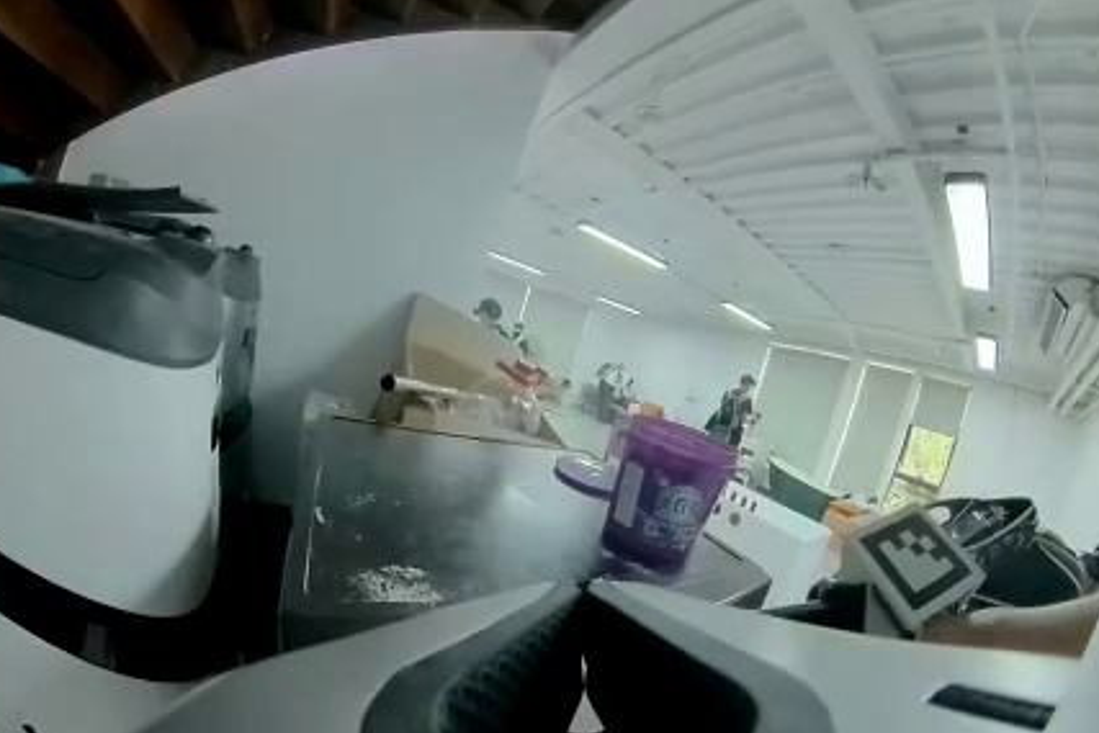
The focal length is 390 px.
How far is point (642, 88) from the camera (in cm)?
183.9
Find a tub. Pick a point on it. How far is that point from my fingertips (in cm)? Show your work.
Where the fingertips would meet: pixel (606, 574), depth ≈ 11.0 cm
Tub: pixel (667, 495), depth ≈ 46.7 cm
Forward = object depth - fingertip depth = 46.7 - 11.0 = 35.7 cm
Right of the fingertips ≈ 10.1 cm
Down from the fingertips ≈ 7.0 cm
Total distance = √(forward² + right² + down²) = √(35.7² + 10.1² + 7.0²) = 37.8 cm
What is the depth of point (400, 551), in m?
0.336
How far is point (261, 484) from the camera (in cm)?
130.9
